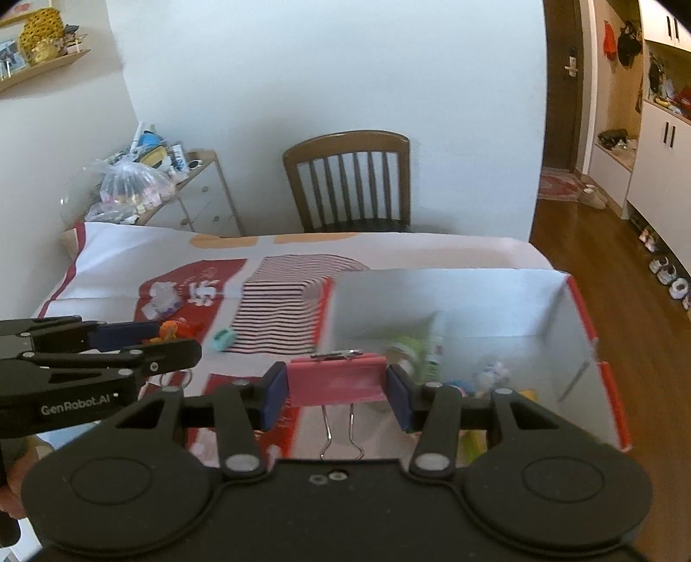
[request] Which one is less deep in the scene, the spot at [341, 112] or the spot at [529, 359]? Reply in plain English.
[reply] The spot at [529, 359] is in front.
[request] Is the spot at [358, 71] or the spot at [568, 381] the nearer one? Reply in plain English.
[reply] The closer one is the spot at [568, 381].
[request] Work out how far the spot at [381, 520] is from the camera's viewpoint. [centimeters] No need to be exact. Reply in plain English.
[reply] About 4 centimetres.
